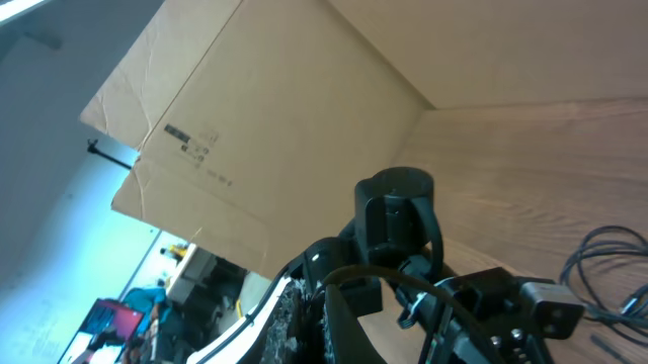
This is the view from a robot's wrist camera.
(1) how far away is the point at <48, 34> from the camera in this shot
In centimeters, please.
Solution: around 272.7 centimetres
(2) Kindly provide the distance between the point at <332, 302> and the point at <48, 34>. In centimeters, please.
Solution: around 371.6 centimetres
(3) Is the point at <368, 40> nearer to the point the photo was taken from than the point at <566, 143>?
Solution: no
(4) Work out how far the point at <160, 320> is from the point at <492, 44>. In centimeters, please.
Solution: around 355.8 centimetres
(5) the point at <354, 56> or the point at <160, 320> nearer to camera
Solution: the point at <354, 56>
